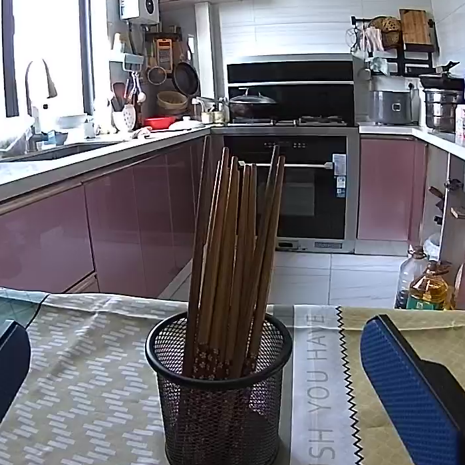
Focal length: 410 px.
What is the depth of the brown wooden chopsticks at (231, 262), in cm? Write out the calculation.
Physical span ~ 5.4 cm
Endpoints: (195, 258), (273, 268)
Span in the image = sqrt((273 - 195)**2 + (268 - 258)**2) = 79 px
Depth = focal length * physical span / span in the image = 410 * 5.4 / 79 = 28.0 cm
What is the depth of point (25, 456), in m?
0.247
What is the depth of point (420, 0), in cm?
228.4
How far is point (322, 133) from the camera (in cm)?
226.0
